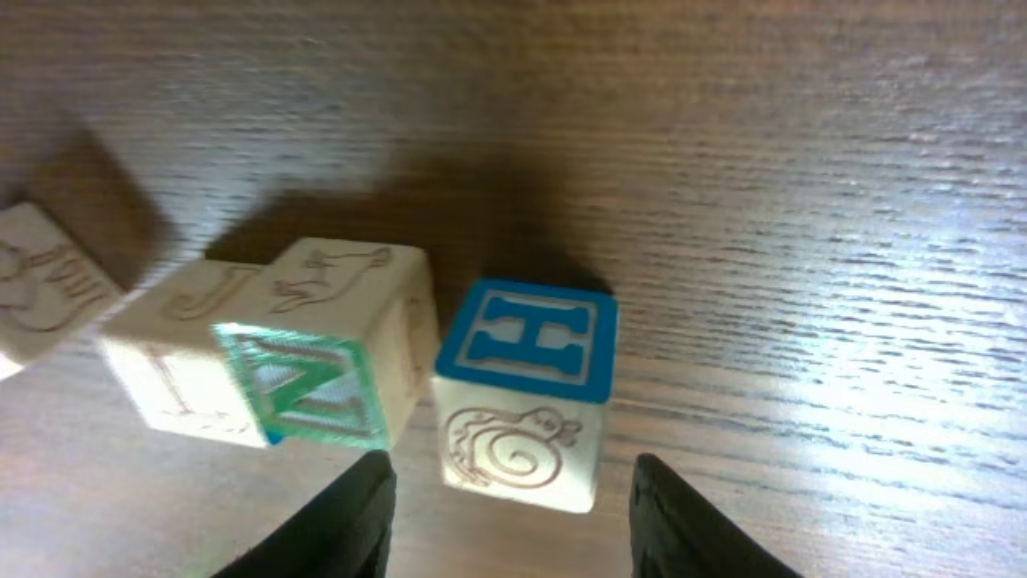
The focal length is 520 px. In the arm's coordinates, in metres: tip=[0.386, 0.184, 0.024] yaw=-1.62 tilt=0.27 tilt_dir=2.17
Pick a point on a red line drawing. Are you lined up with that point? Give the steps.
Red line drawing: pixel (522, 466)
Where the gripper would land: (507, 478)
Error right in the image ~ 0.003 m
Error up in the image ~ 0.004 m
Image right, in the arm's axes = (cos(yaw), sin(yaw)) = (cos(-1.62), sin(-1.62)) = (-0.049, -0.999)
Image up, in the arm's axes = (-sin(yaw), cos(yaw)) = (0.999, -0.049)
Move = error right * image right + error up * image up = 0.003 * (-0.049, -0.999) + 0.004 * (0.999, -0.049) = (0.004, -0.003) m
Goal = tip + move = (0.386, 0.184) + (0.004, -0.003) = (0.390, 0.181) m
Length of the move = sqrt(0.004**2 + (-0.003)**2) = 0.005 m
Lined up (within 0.02 m)? 0.005 < 0.02, so yes
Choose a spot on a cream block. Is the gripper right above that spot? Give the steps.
Cream block: pixel (326, 331)
Where the gripper would land: (507, 478)
Error right in the image ~ -0.031 m
Error up in the image ~ 0.026 m
Image right, in the arm's axes = (cos(yaw), sin(yaw)) = (cos(-1.62), sin(-1.62)) = (-0.049, -0.999)
Image up, in the arm's axes = (-sin(yaw), cos(yaw)) = (0.999, -0.049)
Move = error right * image right + error up * image up = -0.031 * (-0.049, -0.999) + 0.026 * (0.999, -0.049) = (0.027, 0.030) m
Goal = tip + move = (0.386, 0.184) + (0.027, 0.030) = (0.413, 0.214) m
Length of the move = sqrt(0.027**2 + 0.030**2) = 0.040 m
Lined up (within 0.02 m)? 0.040 >= 0.02, so no
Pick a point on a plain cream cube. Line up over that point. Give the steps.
Plain cream cube: pixel (158, 344)
Where the gripper would land: (507, 478)
Error right in the image ~ -0.068 m
Error up in the image ~ 0.019 m
Image right, in the arm's axes = (cos(yaw), sin(yaw)) = (cos(-1.62), sin(-1.62)) = (-0.049, -0.999)
Image up, in the arm's axes = (-sin(yaw), cos(yaw)) = (0.999, -0.049)
Move = error right * image right + error up * image up = -0.068 * (-0.049, -0.999) + 0.019 * (0.999, -0.049) = (0.022, 0.067) m
Goal = tip + move = (0.386, 0.184) + (0.022, 0.067) = (0.408, 0.251) m
Length of the move = sqrt(0.022**2 + 0.067**2) = 0.071 m
Lined up to begin with (within 0.02 m)? 0.071 >= 0.02, so no
